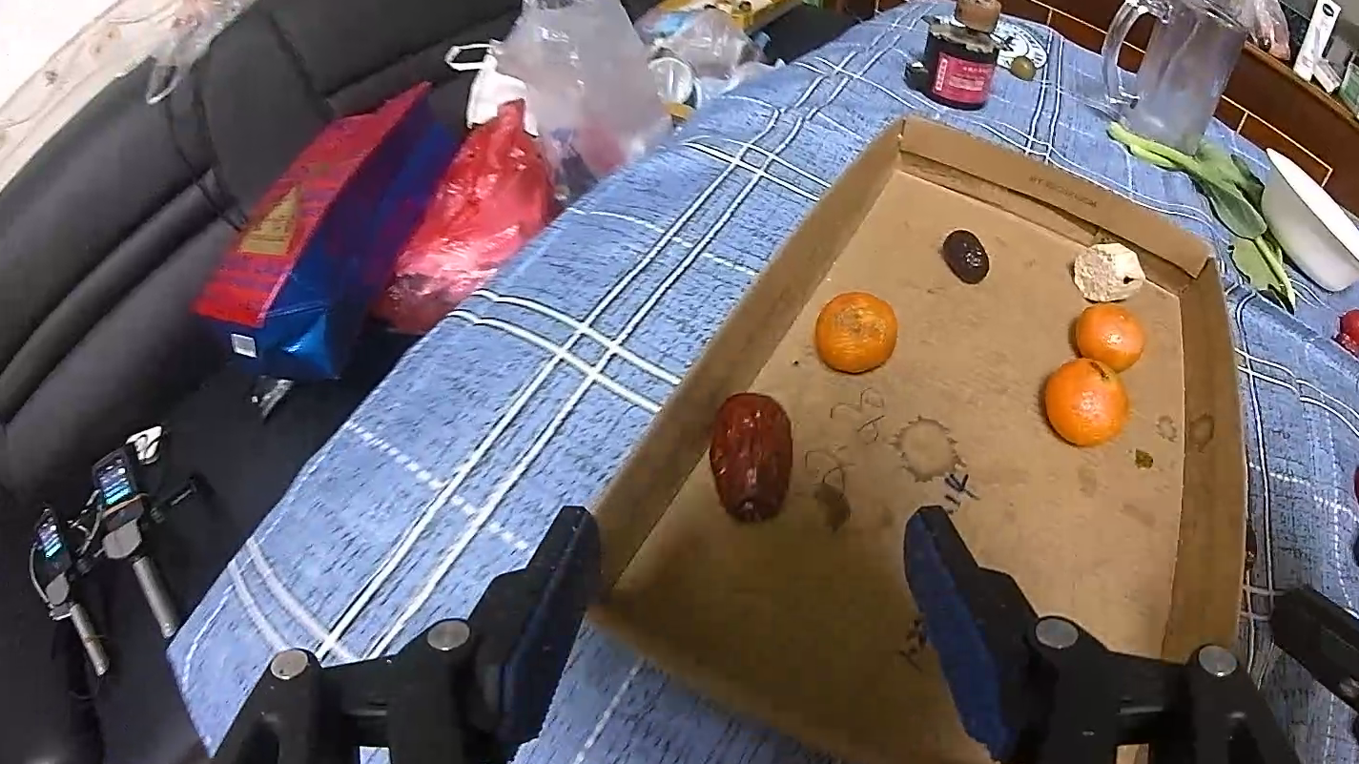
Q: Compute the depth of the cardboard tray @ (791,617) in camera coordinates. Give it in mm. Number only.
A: 172
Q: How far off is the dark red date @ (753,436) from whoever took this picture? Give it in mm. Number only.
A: 189
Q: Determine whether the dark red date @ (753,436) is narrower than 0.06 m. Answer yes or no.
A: Yes.
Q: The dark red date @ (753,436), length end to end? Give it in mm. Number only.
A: 43
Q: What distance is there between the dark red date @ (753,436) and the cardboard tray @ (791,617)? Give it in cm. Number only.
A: 6.0
